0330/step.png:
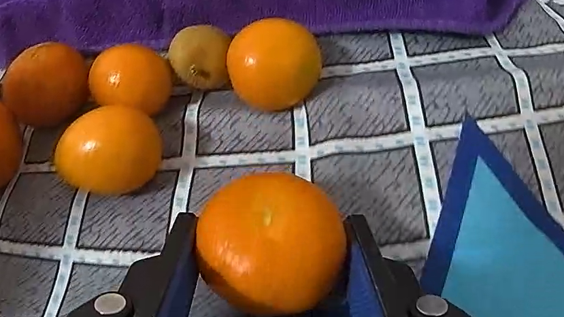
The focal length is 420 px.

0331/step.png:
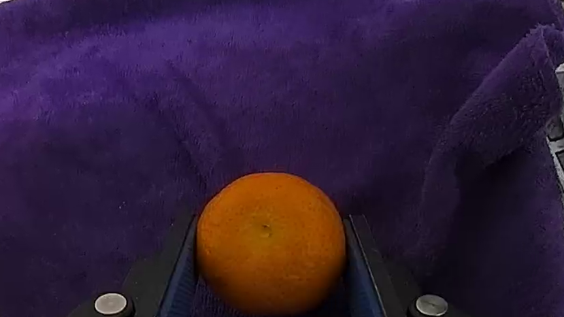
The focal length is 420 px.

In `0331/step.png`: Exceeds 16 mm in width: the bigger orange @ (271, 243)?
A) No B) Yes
B
